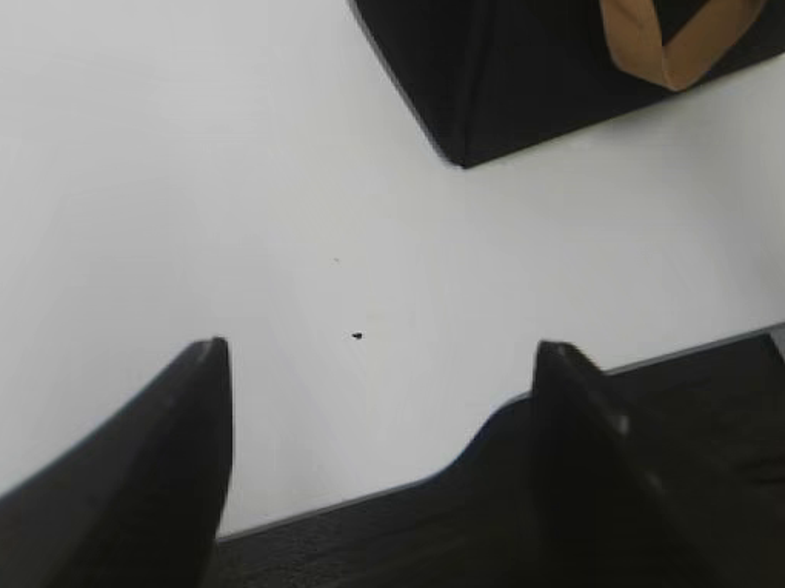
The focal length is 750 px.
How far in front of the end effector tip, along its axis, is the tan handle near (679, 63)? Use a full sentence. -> The forward offset of the tan handle near (679, 63) from the gripper's fingertips along the approach axis is 11.8 inches.
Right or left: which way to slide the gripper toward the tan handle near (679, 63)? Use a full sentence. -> From the hand's current position, the tan handle near (679, 63) is to the right.
